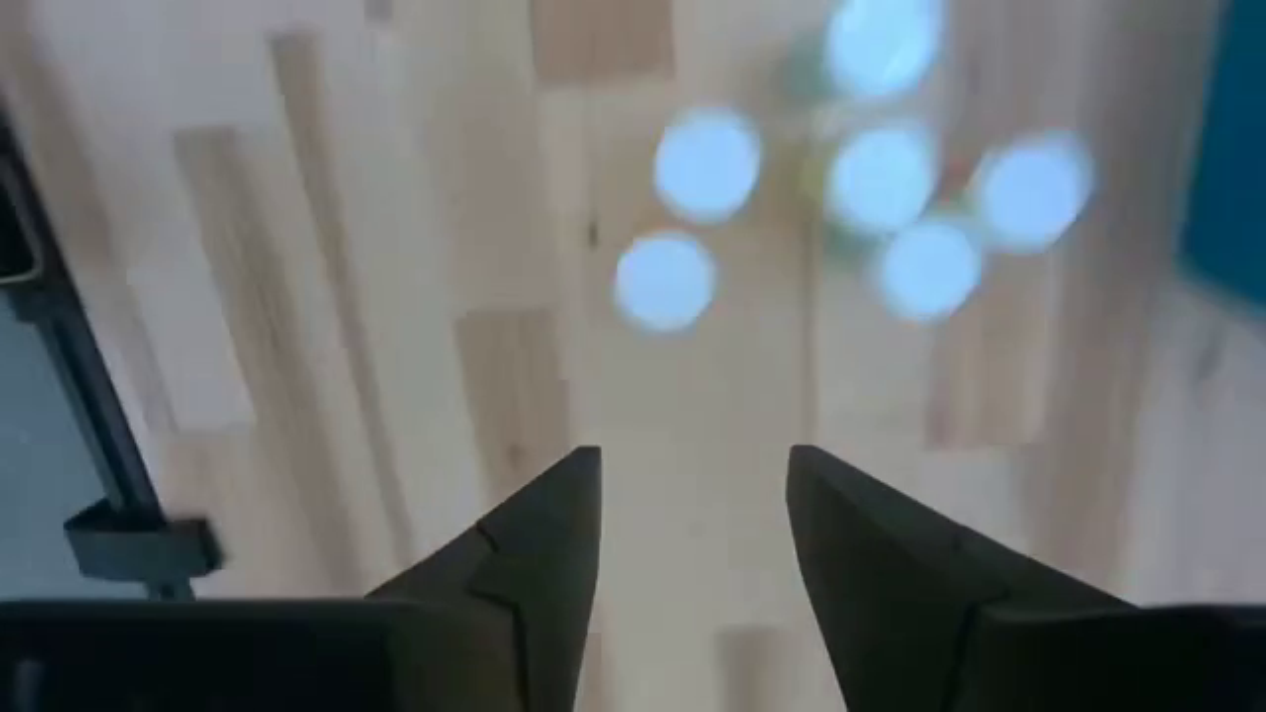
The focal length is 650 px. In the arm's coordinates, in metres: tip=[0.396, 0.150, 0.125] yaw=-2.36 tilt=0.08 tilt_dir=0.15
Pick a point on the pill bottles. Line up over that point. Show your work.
Pill bottles: at (883, 178)
Going straight down, the gripper lands at: (690, 298)
Offset right in the image ≈ 0.046 m
Offset up in the image ≈ 0.045 m
Image right, in the arm's axes = (cos(yaw), sin(yaw)) = (cos(-2.36), sin(-2.36)) = (-0.710, -0.704)
Image up, in the arm's axes = (-sin(yaw), cos(yaw)) = (0.704, -0.710)
Move = offset right × image right + offset up × image up = 0.046 × (-0.710, -0.704) + 0.045 × (0.704, -0.710) = (-0.001, -0.064) m
Goal = tip + move = (0.396, 0.150) + (-0.001, -0.064) = (0.395, 0.086) m
Length of the move = √((-0.001)² + (-0.064)²) = 0.064 m
Already lined up (within 0.02 m)? 0.064 ≥ 0.02, so no
